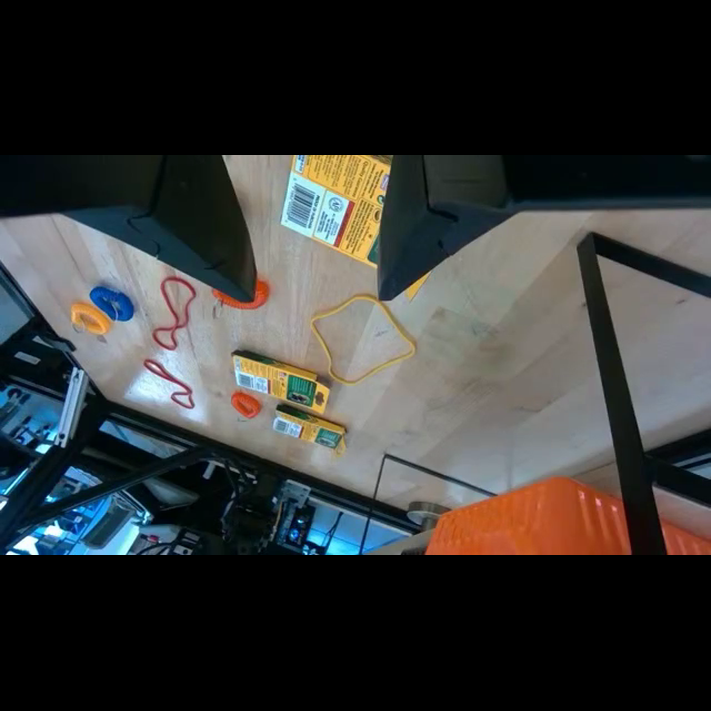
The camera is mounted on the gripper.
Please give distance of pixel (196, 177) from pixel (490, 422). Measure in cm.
About 35.9 cm
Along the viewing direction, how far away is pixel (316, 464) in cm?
About 61.2 cm
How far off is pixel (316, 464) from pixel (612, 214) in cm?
About 53.7 cm
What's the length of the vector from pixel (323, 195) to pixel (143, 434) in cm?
About 73.8 cm
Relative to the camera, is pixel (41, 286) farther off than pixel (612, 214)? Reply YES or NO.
YES
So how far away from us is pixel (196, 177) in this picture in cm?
About 7.2 cm
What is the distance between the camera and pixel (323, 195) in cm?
About 21.9 cm
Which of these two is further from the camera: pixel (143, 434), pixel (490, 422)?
Pixel (143, 434)
